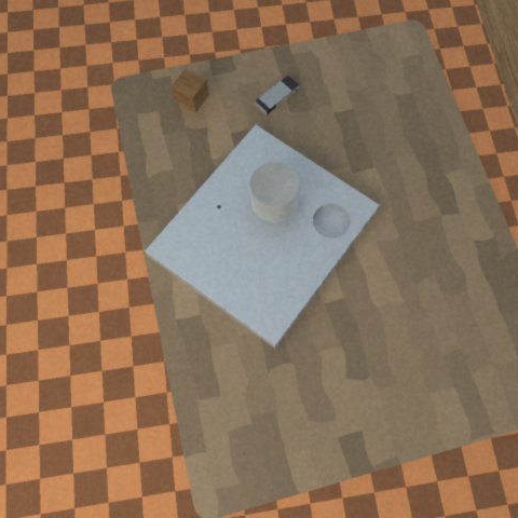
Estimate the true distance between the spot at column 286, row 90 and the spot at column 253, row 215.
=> 16 cm
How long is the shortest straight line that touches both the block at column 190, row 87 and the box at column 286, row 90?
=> 5 cm
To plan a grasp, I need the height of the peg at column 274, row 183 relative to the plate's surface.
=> 4 cm
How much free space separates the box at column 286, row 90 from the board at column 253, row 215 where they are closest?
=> 2 cm
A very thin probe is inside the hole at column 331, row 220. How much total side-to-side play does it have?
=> 4 cm
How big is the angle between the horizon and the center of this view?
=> 70 degrees
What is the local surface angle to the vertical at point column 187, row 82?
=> 90 degrees
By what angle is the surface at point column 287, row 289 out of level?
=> 0 degrees
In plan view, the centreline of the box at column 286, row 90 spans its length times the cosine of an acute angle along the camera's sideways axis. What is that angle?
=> 43 degrees
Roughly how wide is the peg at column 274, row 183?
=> 5 cm
